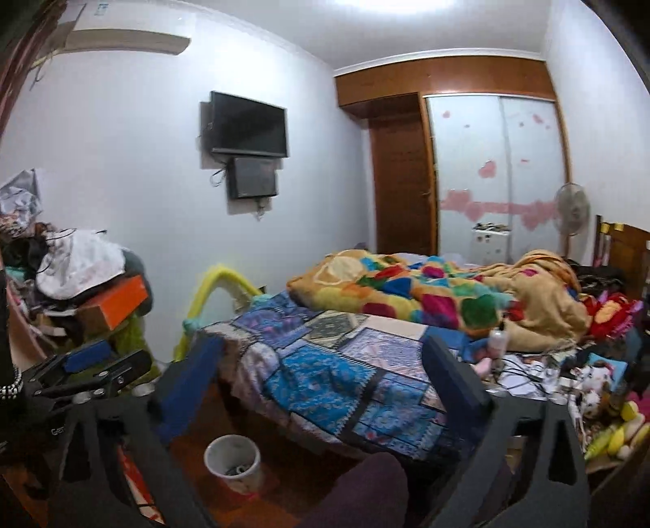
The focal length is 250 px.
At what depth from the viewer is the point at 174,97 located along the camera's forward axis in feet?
3.453

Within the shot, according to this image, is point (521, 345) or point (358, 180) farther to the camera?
point (358, 180)

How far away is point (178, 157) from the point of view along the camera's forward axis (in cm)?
118.7

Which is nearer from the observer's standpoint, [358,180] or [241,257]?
[241,257]

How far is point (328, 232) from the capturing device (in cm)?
257.6

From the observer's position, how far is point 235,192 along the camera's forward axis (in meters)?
1.497

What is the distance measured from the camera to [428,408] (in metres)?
0.457

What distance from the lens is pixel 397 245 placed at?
321.4cm

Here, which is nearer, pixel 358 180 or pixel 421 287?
pixel 421 287

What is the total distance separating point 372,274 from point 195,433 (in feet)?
3.773

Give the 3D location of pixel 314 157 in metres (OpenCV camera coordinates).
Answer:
(-0.029, -1.077, 2.247)

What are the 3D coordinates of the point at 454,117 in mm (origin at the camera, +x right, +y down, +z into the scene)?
(1362, -1507, 1879)

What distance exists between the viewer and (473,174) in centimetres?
195.6

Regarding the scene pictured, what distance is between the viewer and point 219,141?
4.283ft

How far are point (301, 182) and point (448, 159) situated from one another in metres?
1.472

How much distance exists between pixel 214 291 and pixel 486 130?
2741mm

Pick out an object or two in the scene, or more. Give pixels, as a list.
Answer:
- air conditioner (126, 41)

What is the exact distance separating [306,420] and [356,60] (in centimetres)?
318.1
